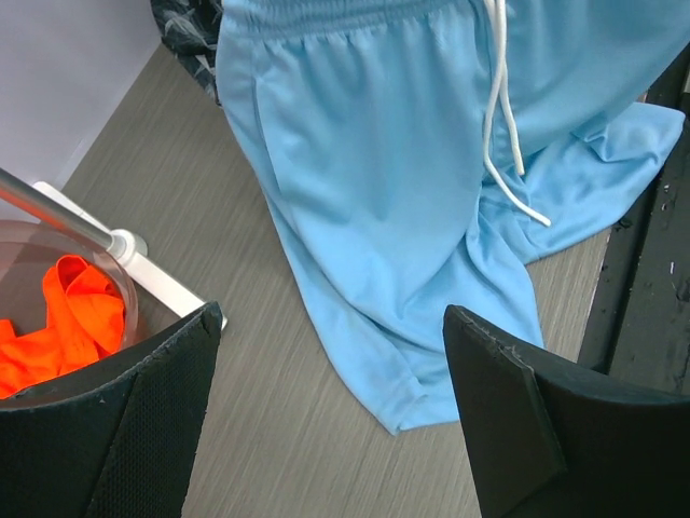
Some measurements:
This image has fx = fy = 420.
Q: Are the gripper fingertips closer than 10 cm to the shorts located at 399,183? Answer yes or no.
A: no
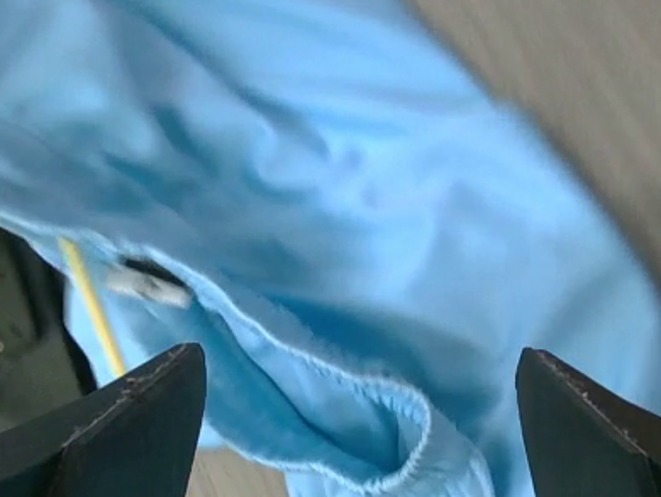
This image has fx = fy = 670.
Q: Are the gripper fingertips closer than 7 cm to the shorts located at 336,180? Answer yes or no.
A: no
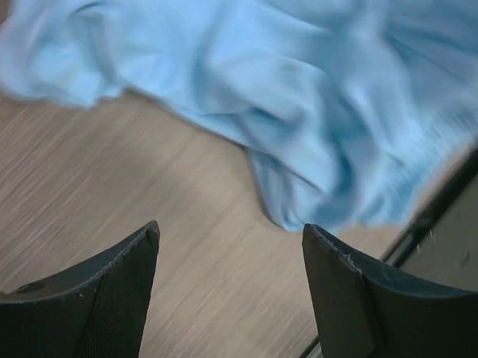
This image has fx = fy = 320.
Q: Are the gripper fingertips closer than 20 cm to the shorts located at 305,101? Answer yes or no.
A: yes
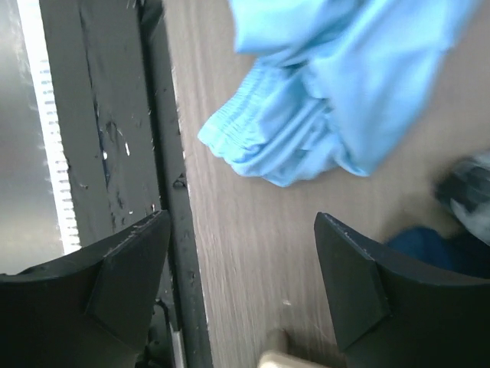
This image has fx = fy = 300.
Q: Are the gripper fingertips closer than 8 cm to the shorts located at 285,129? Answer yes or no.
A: no
